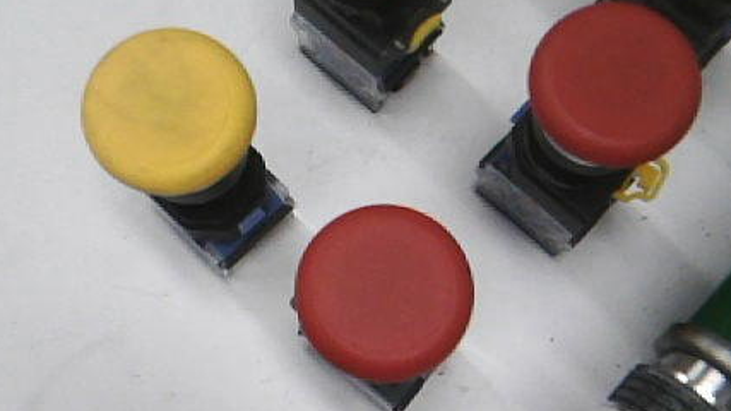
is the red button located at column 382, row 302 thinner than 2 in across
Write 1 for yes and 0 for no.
1
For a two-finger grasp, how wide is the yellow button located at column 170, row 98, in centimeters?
3.7 cm
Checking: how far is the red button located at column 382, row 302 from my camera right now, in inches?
6.9 in
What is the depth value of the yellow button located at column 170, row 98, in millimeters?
182 mm
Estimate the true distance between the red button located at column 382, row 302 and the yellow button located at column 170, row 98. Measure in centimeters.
6.4 cm
